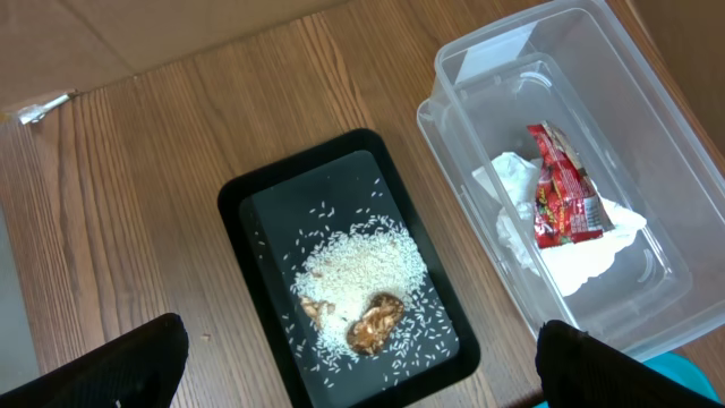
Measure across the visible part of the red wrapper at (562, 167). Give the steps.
True size ≈ 12.4 cm
Opposite edges: (555, 128), (575, 241)
Apparent size = √((575 − 555)² + (241 − 128)²) = 115 px
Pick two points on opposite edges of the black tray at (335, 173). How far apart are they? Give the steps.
True size ≈ 20.0 cm
Opposite edges: (259, 316), (432, 247)
Apparent size = √((432 − 259)² + (316 − 247)²) = 186 px
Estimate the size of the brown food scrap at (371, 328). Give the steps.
True size ≈ 6.9 cm
Opposite edges: (357, 351), (394, 295)
Apparent size = √((394 − 357)² + (351 − 295)²) = 67 px
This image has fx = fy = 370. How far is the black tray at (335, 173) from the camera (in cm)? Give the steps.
Distance from the camera = focal length × true size / apparent size = 370 × 20.0 / 186 = 39.8 cm
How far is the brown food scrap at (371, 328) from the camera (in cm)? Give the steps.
Distance from the camera = focal length × true size / apparent size = 370 × 6.9 / 67 = 38.1 cm
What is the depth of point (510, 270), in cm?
40.2
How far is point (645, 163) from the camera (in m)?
0.394
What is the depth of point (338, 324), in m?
0.388
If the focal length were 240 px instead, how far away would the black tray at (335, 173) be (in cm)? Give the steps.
Distance from the camera = focal length × true size / apparent size = 240 × 20.0 / 186 = 25.8 cm
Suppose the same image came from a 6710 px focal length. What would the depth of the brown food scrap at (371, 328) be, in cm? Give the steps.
Distance from the camera = focal length × true size / apparent size = 6710 × 6.9 / 67 = 691.0 cm
